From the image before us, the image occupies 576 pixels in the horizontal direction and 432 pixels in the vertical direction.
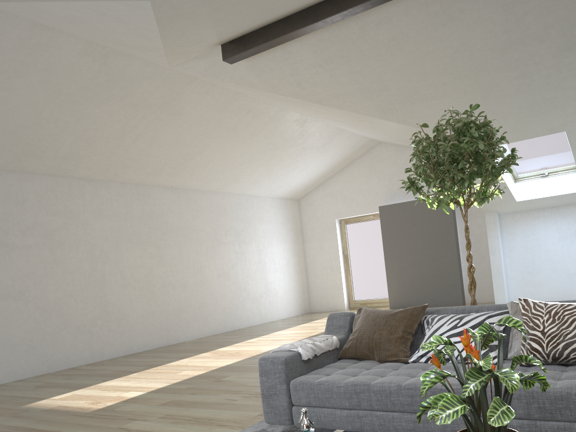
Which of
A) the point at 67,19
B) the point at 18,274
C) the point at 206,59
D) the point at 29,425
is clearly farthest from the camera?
the point at 18,274

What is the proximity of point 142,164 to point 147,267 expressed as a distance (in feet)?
5.58

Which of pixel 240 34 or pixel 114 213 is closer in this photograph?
pixel 240 34

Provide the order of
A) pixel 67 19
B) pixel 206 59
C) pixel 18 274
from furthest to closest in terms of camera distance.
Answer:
pixel 18 274 > pixel 206 59 > pixel 67 19

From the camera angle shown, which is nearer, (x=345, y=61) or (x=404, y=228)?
(x=345, y=61)

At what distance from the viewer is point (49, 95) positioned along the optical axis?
20.9ft

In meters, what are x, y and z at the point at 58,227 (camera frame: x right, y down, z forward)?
(-3.29, 0.17, 7.75)

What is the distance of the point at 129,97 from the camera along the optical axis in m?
6.96

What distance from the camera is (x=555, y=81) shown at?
5992 mm

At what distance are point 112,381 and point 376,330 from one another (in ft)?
12.9

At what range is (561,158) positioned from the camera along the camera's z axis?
8.09 meters

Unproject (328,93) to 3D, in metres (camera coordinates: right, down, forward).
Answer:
(0.52, -1.55, 6.76)

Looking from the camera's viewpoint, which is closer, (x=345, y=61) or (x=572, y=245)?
(x=345, y=61)

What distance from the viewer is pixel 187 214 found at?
982cm

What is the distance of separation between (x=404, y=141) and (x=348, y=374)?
7.86 metres

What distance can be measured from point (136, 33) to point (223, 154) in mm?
4561

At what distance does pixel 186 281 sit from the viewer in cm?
952

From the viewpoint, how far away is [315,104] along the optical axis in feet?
23.4

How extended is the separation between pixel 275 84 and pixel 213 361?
359 centimetres

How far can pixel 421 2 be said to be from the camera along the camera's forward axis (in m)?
5.26

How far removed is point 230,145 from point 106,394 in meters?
4.94

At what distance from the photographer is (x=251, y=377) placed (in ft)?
17.0

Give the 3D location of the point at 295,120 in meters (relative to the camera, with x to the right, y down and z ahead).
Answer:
(0.14, -1.64, 9.21)
